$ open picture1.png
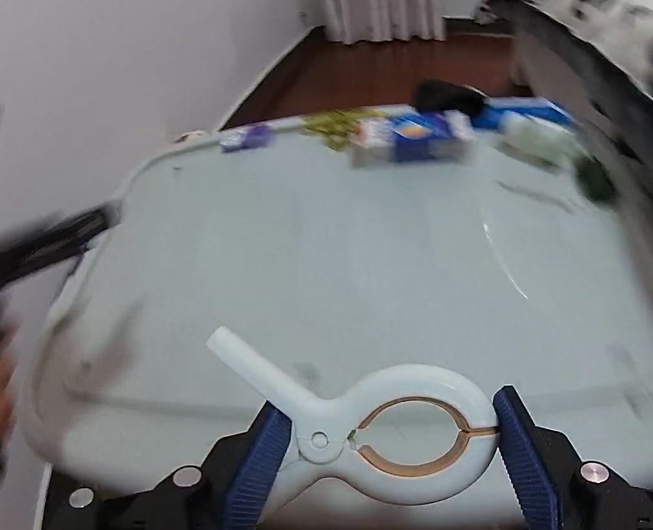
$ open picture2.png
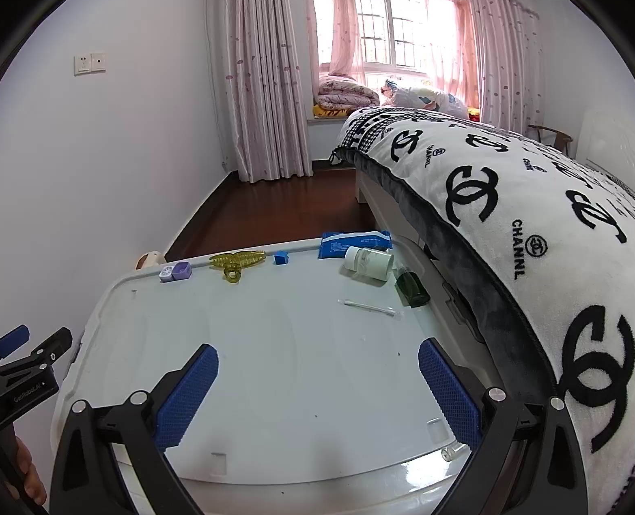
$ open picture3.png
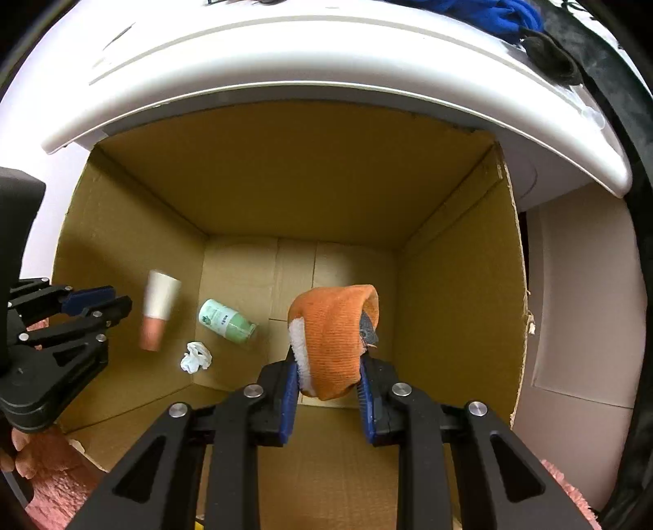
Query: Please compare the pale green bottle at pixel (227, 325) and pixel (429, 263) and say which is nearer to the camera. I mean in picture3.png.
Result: Pixel (429, 263)
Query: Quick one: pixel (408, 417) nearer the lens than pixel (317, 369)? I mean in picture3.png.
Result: Yes
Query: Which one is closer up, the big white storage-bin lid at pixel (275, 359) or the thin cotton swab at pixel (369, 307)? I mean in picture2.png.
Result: The big white storage-bin lid
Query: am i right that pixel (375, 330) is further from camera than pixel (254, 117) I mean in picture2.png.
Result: No
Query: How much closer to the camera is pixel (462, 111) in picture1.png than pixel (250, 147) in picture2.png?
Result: 131.6 cm
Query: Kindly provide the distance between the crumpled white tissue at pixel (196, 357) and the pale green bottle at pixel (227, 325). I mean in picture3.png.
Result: Approx. 9.2 cm
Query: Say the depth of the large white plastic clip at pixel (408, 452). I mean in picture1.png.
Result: Approx. 21.1 cm
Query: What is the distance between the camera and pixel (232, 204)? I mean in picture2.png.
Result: Approx. 164.3 cm
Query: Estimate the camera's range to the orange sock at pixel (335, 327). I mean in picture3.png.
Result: Approx. 9.4 cm
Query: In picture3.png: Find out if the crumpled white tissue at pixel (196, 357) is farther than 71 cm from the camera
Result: No
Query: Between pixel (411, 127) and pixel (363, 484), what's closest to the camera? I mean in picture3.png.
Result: Pixel (411, 127)
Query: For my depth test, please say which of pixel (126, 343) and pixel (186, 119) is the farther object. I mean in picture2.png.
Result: Pixel (186, 119)
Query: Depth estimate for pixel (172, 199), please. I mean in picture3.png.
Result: Approx. 26.9 cm
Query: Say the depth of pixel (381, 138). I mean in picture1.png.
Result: Approx. 39.5 cm
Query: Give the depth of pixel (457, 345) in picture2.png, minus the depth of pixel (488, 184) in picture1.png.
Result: -9.2 cm
